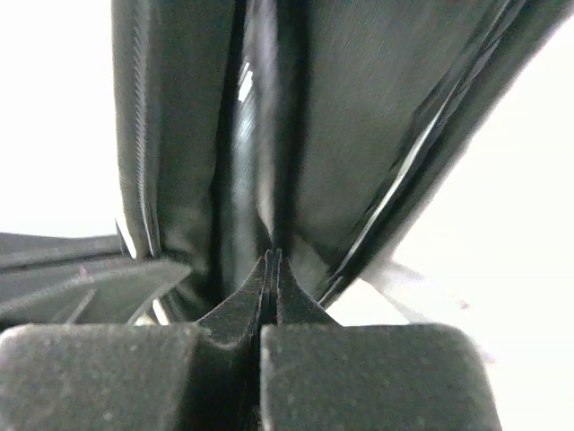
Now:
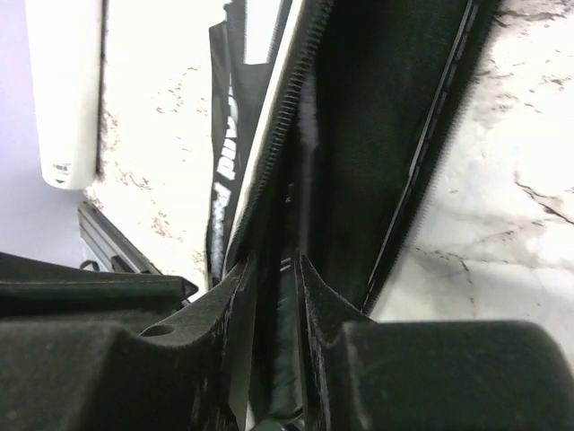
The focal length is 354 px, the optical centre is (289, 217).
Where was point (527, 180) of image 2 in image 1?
out of view
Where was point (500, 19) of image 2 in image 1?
out of view
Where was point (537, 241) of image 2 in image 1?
out of view
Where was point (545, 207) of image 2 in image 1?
out of view
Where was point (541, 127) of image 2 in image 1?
out of view
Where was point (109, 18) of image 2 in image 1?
out of view
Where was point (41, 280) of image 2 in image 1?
moved
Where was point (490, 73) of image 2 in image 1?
out of view
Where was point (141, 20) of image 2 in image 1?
out of view
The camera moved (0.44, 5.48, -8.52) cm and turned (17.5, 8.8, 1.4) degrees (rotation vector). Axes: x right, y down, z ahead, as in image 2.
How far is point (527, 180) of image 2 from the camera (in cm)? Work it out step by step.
Match in image 1: out of view, so can't triangulate
Depth by eye ≈ 12.4 cm
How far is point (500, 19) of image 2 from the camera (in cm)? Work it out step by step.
Match in image 1: out of view, so can't triangulate
Depth by eye ≈ 12.1 cm
